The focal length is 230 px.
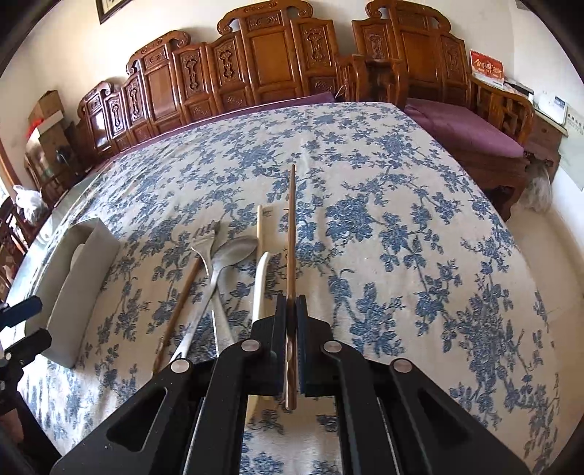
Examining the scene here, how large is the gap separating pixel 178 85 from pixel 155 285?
4.456ft

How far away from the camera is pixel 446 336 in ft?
0.417

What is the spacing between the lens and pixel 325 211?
0.759 ft

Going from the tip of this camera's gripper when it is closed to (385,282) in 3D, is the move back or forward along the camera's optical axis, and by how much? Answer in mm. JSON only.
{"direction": "forward", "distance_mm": 38}

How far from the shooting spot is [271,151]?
346 millimetres

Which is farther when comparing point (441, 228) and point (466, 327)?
point (441, 228)

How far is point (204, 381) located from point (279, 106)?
1098 millimetres

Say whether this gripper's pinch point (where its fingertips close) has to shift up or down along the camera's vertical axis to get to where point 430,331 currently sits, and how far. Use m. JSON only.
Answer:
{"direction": "down", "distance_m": 0.026}

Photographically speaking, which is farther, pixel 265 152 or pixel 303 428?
pixel 265 152

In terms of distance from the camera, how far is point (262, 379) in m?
0.066

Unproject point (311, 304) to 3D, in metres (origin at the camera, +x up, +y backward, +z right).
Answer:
(-0.044, -0.166, 0.016)

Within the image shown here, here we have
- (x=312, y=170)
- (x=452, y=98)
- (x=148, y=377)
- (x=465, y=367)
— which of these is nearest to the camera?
(x=465, y=367)

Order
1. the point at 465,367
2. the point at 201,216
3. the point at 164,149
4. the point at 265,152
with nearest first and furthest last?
the point at 465,367 < the point at 201,216 < the point at 265,152 < the point at 164,149

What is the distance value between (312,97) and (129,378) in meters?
1.193

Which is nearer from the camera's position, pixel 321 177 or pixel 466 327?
pixel 466 327

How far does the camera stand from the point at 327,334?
0.090 metres

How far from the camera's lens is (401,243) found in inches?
7.42

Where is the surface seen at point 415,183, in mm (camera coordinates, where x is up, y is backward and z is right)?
(78, -241, 155)

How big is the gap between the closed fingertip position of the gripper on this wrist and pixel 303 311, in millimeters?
26

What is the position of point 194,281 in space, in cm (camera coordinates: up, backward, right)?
(-3.3, -19.8, -9.1)

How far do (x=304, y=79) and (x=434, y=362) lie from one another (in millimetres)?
1244

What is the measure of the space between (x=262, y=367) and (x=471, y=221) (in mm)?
252

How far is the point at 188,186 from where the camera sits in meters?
0.319

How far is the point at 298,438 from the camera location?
10.4 cm

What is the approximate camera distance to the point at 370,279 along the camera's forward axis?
172 mm

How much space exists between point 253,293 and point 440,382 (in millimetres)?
161

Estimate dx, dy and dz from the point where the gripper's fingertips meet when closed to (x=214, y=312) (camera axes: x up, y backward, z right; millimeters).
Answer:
(-18, -45, -64)
